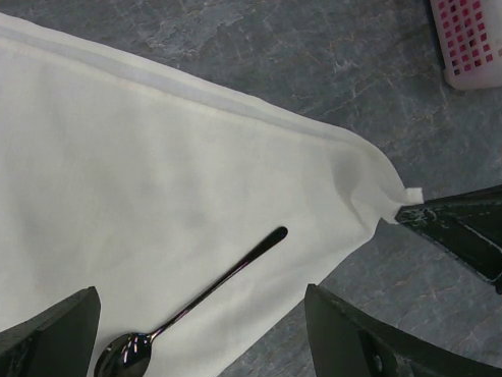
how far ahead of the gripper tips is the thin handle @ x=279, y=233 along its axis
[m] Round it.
0.16 metres from the fingertips.
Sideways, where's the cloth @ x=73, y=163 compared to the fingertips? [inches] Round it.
Approximately 4 inches to the left.
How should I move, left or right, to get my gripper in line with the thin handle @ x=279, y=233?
I'd say right.
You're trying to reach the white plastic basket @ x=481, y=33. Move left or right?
Right, as far as I can tell.
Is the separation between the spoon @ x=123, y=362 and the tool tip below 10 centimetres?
No.
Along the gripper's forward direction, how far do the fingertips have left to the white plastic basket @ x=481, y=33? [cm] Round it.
The white plastic basket @ x=481, y=33: 34 centimetres.
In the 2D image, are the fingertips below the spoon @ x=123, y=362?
No.
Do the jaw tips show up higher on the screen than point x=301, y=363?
Yes.
